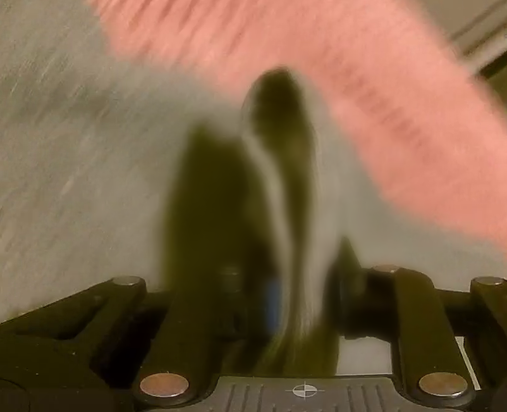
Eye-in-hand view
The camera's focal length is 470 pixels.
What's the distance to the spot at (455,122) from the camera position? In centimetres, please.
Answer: 45.0 cm
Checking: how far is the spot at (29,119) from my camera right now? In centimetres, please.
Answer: 15.7 cm
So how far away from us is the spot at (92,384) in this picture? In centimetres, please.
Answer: 6.7 cm
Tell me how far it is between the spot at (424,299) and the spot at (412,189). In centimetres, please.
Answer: 27.7 cm
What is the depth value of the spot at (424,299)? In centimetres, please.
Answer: 8.8 cm
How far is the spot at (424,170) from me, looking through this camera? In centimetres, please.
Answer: 37.2 cm
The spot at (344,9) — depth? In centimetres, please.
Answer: 39.9 cm
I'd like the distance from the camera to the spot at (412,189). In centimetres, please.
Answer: 34.9 cm
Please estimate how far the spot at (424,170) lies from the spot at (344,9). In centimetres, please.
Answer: 16.3 cm
